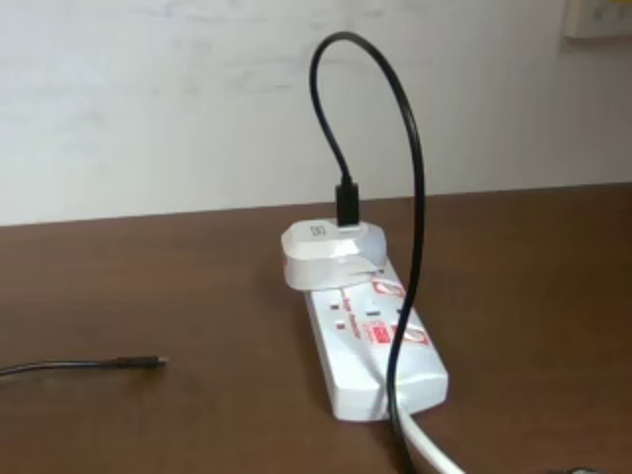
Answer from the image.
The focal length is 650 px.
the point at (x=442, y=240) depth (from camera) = 0.565 m
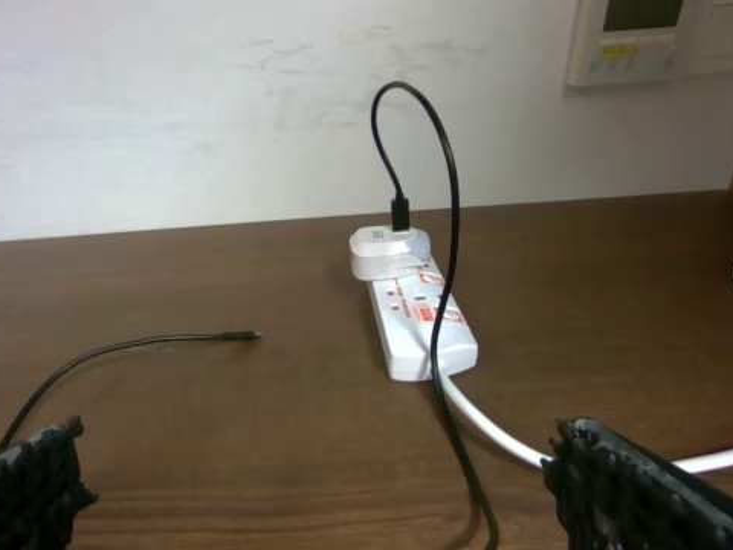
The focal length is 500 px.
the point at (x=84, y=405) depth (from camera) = 0.337 m
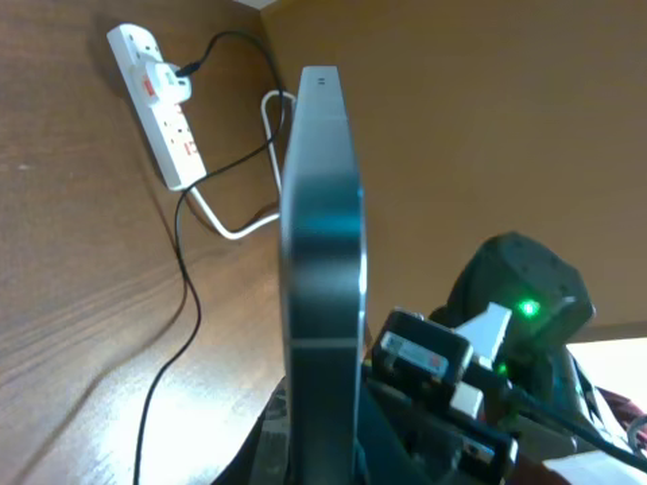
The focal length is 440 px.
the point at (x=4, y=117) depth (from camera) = 0.399 m
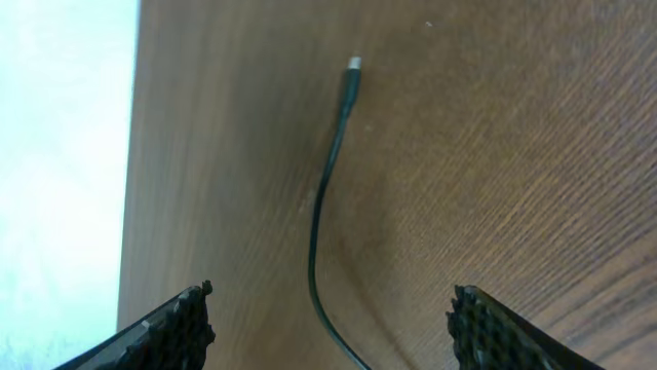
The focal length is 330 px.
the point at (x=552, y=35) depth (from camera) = 0.133 m
